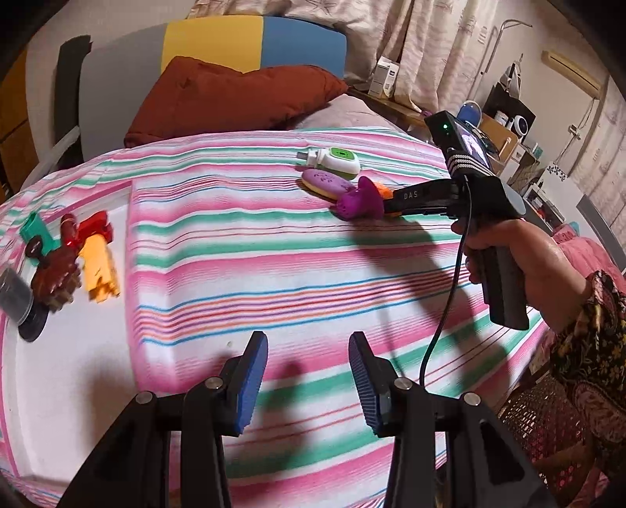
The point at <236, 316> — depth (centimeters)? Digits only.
17.4
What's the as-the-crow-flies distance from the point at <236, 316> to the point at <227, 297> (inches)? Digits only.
0.8
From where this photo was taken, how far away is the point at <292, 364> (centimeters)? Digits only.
16.0
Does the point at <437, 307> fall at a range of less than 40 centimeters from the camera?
yes
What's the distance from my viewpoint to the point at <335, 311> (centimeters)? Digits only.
19.7
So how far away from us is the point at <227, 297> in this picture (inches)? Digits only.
7.2
